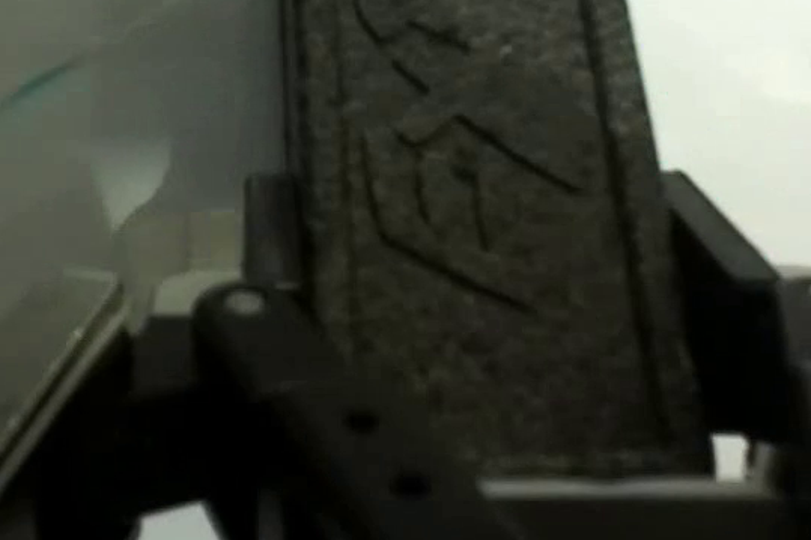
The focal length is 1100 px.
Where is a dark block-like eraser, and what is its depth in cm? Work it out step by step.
Pixel: (473, 155)
Edge pixels: (289, 146), (640, 83)
Size in pixels = √((640 - 289)² + (146 - 83)²) = 357 px
Physical size ≈ 5.0 cm
Distance = focal length × physical size / size in pixels = 1100 × 5.0 / 357 = 15.4 cm
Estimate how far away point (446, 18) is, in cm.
15.7
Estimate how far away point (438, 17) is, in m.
0.157
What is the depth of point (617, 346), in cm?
13.8
